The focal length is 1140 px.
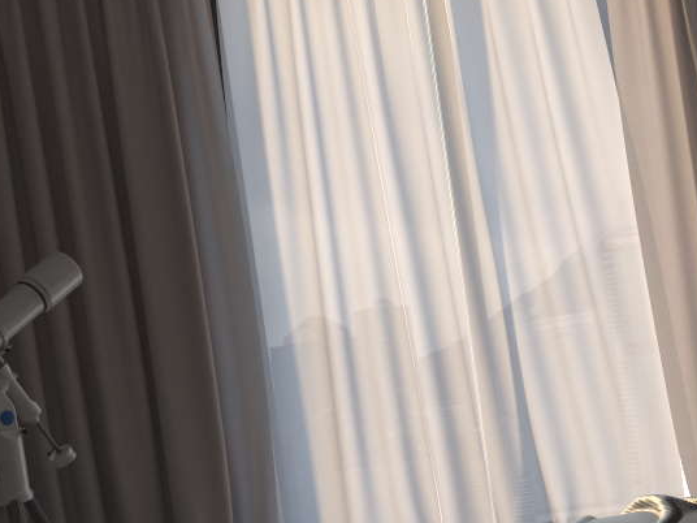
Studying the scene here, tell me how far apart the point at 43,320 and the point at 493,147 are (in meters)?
1.66

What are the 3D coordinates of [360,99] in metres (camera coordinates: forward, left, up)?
(4.05, -0.05, 0.56)

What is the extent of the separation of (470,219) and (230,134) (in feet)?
2.89

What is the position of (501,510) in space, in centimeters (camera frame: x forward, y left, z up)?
(417, -56, -92)

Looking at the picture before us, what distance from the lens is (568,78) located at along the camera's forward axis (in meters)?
4.20

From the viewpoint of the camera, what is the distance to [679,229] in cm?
423

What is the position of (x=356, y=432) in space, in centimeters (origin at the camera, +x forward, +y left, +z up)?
(408, -3, -61)

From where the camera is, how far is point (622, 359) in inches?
167

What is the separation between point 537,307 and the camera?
4.15 meters

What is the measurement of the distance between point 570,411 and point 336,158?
4.12ft

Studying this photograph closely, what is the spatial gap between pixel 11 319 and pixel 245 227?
3.22 ft

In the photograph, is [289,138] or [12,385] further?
[289,138]

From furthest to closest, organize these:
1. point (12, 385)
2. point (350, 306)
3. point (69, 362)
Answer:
point (350, 306)
point (69, 362)
point (12, 385)

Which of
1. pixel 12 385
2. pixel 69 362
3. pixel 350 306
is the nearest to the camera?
pixel 12 385

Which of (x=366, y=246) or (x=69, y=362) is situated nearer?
(x=69, y=362)

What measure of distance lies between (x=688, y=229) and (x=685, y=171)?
0.72ft

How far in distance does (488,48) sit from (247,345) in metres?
1.37

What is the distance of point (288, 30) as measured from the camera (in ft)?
13.3

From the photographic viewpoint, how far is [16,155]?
12.9 ft

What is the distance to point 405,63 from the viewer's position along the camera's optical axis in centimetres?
408

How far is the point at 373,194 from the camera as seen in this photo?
13.3ft

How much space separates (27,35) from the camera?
12.9 ft
